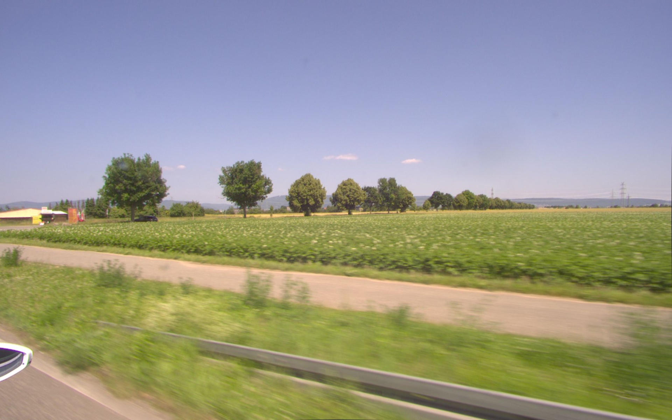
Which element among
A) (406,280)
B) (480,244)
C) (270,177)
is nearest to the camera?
(406,280)

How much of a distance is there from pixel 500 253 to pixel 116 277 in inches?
407

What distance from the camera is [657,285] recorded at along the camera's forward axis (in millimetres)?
7598

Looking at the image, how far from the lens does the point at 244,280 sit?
28.6ft

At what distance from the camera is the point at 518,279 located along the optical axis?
8.96m

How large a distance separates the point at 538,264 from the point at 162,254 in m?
13.2

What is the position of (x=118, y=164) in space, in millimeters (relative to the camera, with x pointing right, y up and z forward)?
(-35173, 8061, 55432)

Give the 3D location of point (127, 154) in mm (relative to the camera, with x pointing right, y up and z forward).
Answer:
(-35480, 10056, 58271)

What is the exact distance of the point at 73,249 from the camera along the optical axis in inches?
691

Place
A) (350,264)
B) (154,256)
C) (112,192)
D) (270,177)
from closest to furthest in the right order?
(350,264) < (154,256) < (112,192) < (270,177)

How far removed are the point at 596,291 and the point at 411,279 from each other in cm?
414

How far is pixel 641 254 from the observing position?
8.91m

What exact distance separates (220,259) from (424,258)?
23.0 ft

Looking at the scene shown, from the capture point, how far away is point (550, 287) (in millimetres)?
7091

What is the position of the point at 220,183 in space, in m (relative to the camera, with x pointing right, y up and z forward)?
(-24.50, 6.76, 72.50)

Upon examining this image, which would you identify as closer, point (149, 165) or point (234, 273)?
point (234, 273)

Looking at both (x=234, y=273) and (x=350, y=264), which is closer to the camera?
(x=234, y=273)

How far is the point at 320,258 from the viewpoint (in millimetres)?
12138

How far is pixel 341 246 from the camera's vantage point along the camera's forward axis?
39.3ft

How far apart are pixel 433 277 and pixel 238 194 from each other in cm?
6822

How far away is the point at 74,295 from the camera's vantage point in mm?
6398

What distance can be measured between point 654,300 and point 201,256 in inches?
517
